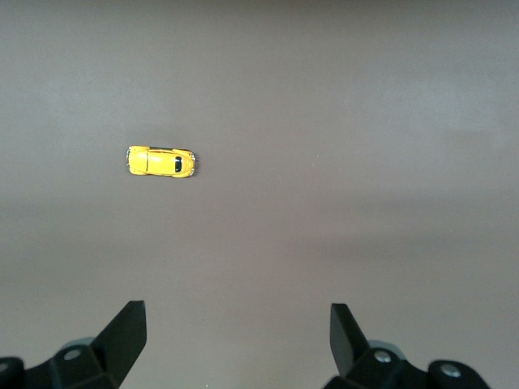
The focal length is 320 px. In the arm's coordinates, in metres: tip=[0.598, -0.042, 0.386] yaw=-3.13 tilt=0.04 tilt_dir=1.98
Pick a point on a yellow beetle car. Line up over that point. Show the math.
Yellow beetle car: at (144, 160)
Going straight down, the gripper lands at: (249, 197)
Error right in the image: about -0.165 m
Error up in the image: about 0.066 m
Image right, in the arm's axes = (cos(yaw), sin(yaw)) = (cos(-3.13), sin(-3.13)) = (-1.000, -0.012)
Image up, in the arm's axes = (-sin(yaw), cos(yaw)) = (0.012, -1.000)
Move = error right * image right + error up * image up = -0.165 * (-1.000, -0.012) + 0.066 * (0.012, -1.000) = (0.166, -0.064) m
New position = tip + move = (0.598, -0.042) + (0.166, -0.064) = (0.764, -0.106) m
Distance to move = sqrt(0.166^2 + (-0.064)^2) = 0.178 m
Lined up before moving (within 0.02 m)? 0.178 >= 0.02, so no
